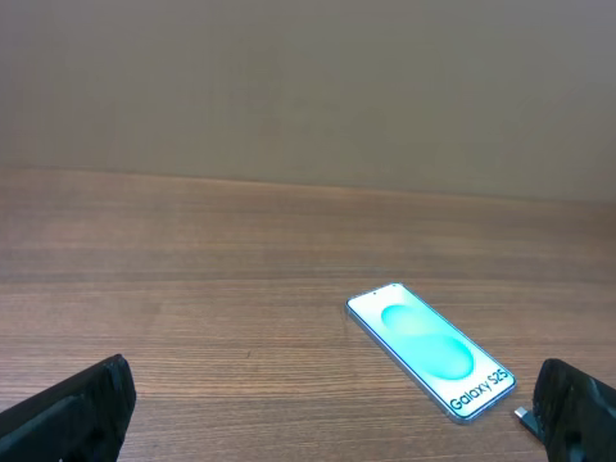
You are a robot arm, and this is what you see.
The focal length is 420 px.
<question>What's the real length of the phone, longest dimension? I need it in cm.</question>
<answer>14.3 cm.</answer>
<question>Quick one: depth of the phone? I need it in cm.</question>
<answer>32.7 cm.</answer>
